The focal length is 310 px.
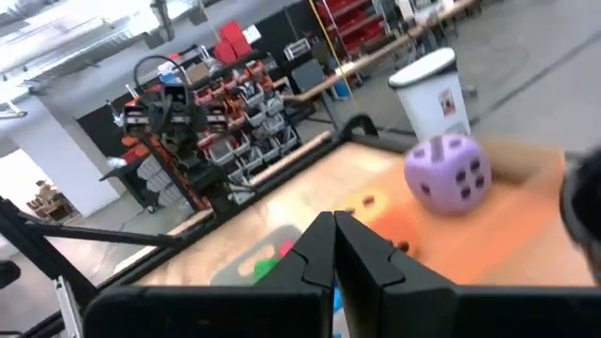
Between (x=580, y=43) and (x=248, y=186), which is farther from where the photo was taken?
(x=580, y=43)

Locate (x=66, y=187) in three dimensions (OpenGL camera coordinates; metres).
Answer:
(-3.529, -0.233, -4.501)

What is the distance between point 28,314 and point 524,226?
4.192m

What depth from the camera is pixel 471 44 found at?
3996 millimetres

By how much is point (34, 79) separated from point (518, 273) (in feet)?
18.225

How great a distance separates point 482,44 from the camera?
3787 mm

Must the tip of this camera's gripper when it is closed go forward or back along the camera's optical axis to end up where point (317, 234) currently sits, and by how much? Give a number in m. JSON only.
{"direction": "back", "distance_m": 0.026}

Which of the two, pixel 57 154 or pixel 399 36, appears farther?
pixel 57 154

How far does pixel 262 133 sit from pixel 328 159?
1.711 metres

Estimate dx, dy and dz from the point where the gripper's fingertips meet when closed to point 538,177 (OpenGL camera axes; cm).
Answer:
(22.0, 1.2, -18.4)

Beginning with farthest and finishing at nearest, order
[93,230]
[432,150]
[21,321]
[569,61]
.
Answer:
[21,321]
[569,61]
[93,230]
[432,150]

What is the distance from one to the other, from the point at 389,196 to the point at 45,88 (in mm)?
5413

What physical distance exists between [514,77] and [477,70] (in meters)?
0.582

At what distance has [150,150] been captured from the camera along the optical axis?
7.989 feet

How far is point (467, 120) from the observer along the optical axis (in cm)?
214.5

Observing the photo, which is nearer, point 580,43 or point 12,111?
point 580,43

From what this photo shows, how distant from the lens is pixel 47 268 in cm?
63.3

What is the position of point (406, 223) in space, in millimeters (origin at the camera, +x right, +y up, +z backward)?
(120, -60, -349)

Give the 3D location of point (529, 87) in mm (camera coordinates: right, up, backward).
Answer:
(1792, 663, -2372)

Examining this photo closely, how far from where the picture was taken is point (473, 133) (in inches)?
86.54

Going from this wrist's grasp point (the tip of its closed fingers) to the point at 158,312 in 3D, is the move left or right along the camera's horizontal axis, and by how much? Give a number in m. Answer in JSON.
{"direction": "left", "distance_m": 0.027}

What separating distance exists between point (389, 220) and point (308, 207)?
0.940ft

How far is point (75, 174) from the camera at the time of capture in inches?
177.44

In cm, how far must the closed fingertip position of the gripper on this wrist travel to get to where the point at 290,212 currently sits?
52.6

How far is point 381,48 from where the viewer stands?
243.9 centimetres

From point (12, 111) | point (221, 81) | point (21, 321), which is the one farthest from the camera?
point (12, 111)

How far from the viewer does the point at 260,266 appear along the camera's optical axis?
384 millimetres
